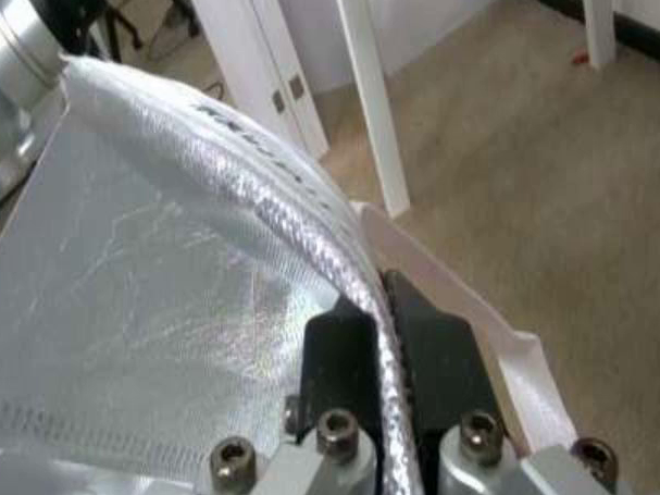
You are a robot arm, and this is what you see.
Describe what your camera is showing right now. A gripper with black fingers is pinching the edge of an open bag with a shiny silver lining, above a brownish floor with white furniture legs or posts in the background.
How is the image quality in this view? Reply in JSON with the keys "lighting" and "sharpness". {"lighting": "bright enough to see clearly, with shiny reflections", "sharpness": "slightly soft"}
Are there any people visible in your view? No, there are no people in view.
What's the z-distance of pixel x=10, y=342 from the camera? Tell me briefly. 187 millimeters, roughly.
closest to cam between pixel x=231, y=152 and pixel x=174, y=56? Tell me briefly. Looks like pixel x=231, y=152.
How far is the bag at pixel x=136, y=292 from where the picture was taken? Tell me briefly. That's 193 millimeters.
how far away is pixel x=500, y=226 from the camera in this shot
Tell me briefly. Somewhere near 1051 millimeters.
